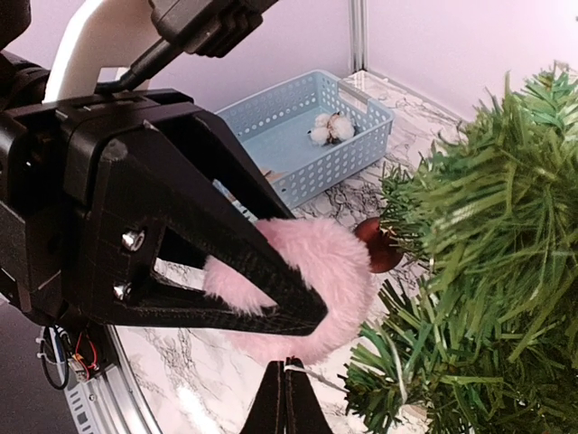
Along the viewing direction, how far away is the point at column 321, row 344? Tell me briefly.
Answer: The point at column 321, row 344 appears at a camera distance of 9.6cm.
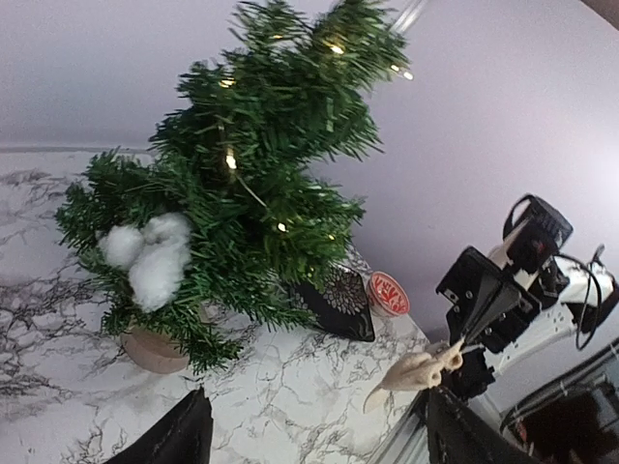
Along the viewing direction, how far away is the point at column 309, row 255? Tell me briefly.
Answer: The point at column 309, row 255 appears at a camera distance of 20.5cm.
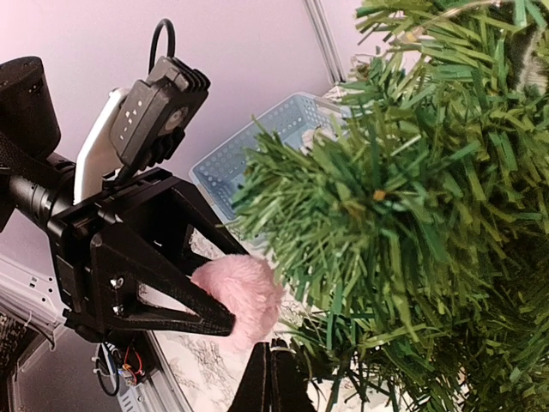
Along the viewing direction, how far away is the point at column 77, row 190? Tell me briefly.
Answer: The point at column 77, row 190 appears at a camera distance of 14.0cm.
